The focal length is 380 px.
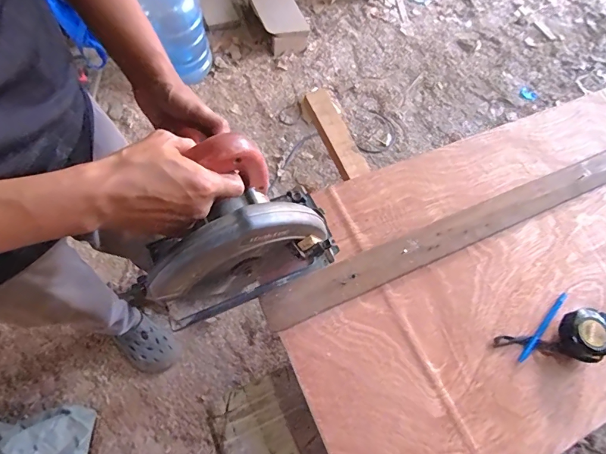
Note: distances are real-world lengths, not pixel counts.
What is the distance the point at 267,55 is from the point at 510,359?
1659 mm

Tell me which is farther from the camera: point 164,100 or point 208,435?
point 208,435

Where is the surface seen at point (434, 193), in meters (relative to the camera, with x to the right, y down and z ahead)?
(0.215, -0.055, 0.618)

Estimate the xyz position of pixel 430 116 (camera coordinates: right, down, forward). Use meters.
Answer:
(0.583, -0.504, 1.718)

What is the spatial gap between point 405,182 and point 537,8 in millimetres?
2303

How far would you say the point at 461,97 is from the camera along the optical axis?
1.788 meters

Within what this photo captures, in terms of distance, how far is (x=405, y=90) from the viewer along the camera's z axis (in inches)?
70.05

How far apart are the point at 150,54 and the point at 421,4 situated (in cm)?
214.9

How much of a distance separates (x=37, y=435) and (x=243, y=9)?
6.212 feet

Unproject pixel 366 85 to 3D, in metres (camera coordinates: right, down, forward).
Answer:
(0.301, -0.673, 1.786)

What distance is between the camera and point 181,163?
34.1cm

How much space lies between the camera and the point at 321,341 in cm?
49.6

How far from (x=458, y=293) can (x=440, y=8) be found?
2.109 m

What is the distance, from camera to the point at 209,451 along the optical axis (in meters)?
1.065

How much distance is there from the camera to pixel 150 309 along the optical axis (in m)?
1.246

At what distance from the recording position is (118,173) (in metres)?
0.320

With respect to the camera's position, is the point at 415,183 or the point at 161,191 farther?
the point at 415,183

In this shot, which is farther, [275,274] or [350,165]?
[350,165]

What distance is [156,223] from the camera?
1.157 ft

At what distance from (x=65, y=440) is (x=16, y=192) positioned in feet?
3.437

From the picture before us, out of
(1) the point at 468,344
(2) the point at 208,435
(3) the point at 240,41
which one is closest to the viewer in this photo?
(1) the point at 468,344

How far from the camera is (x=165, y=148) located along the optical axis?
340mm

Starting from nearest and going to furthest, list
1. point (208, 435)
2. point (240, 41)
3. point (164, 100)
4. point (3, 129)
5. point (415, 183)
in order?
point (3, 129) < point (164, 100) < point (415, 183) < point (208, 435) < point (240, 41)
